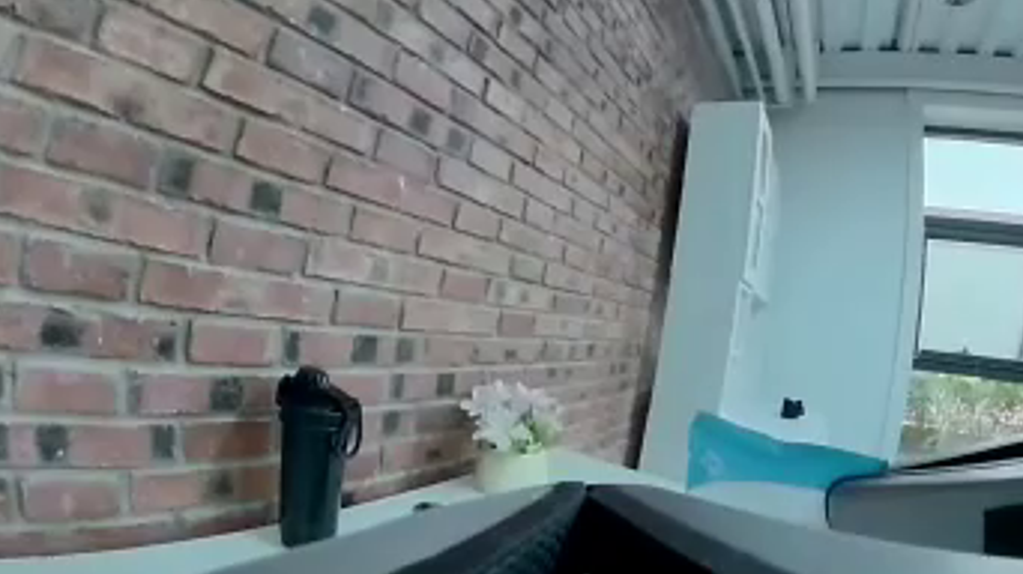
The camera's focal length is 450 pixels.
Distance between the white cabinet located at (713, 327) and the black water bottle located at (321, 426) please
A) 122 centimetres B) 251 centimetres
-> A)
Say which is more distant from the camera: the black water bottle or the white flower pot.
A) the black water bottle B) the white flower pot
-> B)
